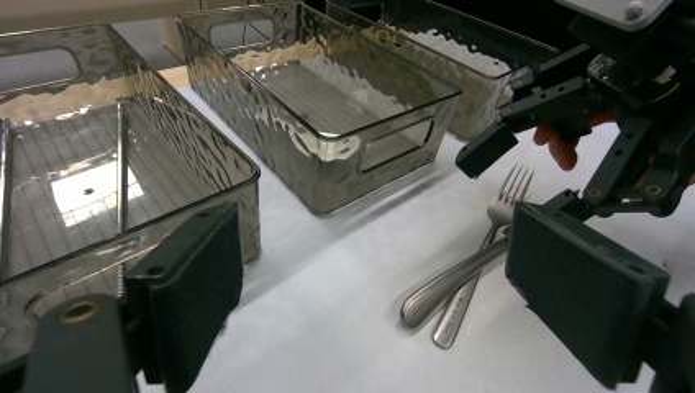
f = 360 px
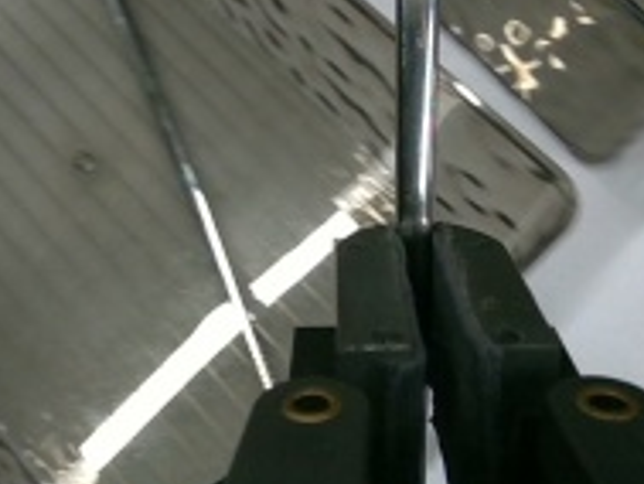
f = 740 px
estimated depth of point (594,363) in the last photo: 0.24m
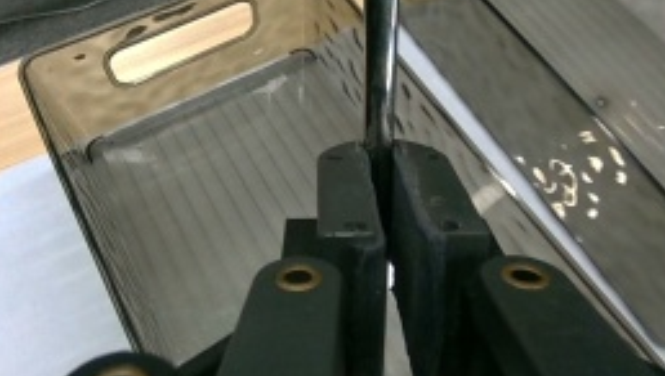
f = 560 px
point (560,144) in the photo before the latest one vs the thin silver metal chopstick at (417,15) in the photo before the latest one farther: point (560,144) in the photo before the latest one
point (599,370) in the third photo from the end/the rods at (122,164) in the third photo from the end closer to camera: point (599,370) in the third photo from the end
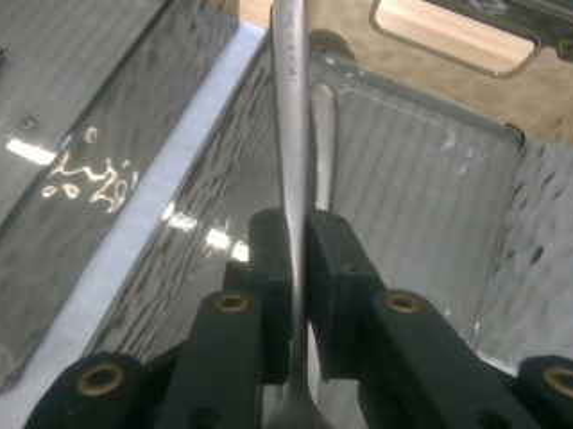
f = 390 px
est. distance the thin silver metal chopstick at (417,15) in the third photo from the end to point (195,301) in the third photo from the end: 0.17m
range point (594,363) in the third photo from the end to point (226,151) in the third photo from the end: 0.14m
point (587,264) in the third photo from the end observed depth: 0.25m
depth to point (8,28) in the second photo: 0.28m
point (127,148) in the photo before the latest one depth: 0.32m
